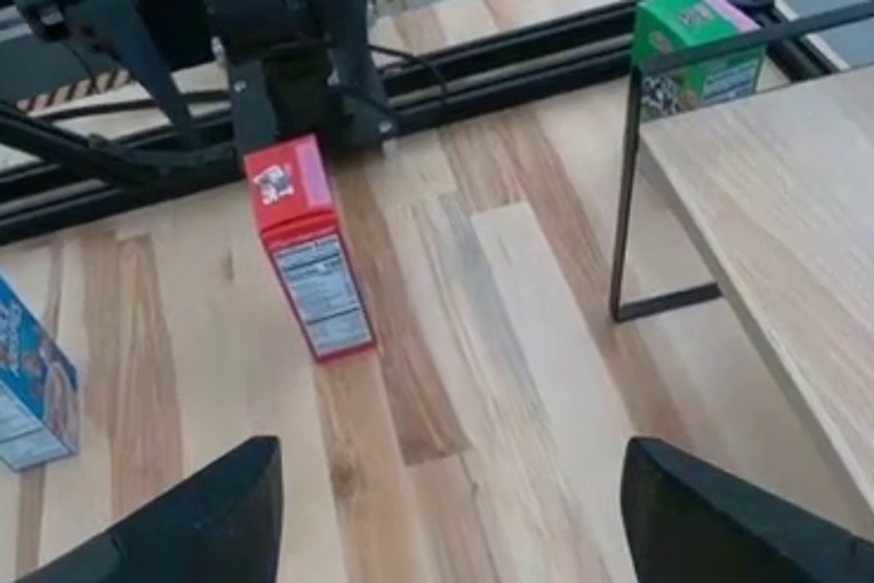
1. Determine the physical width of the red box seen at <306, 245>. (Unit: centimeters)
4.1 centimeters.
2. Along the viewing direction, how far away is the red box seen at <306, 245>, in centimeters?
41.6 centimeters.
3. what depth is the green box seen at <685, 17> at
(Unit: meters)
0.452 meters.
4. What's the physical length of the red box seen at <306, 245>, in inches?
5.3 inches.
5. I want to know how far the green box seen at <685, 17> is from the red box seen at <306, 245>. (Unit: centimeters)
26.4 centimeters.
